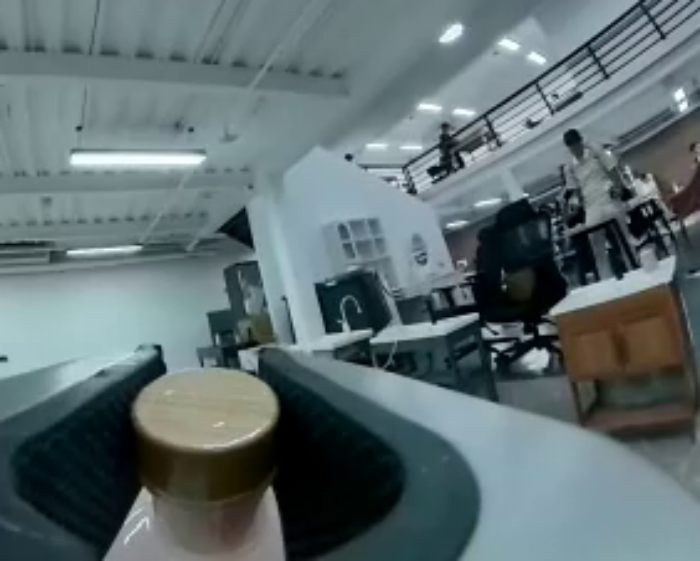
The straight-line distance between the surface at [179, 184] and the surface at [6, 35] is 265 centimeters.
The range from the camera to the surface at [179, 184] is 378 centimeters.
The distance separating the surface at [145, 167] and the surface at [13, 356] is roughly 347 centimeters.
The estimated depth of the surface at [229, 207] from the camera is 488 centimeters.
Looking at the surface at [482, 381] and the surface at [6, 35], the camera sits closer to the surface at [6, 35].
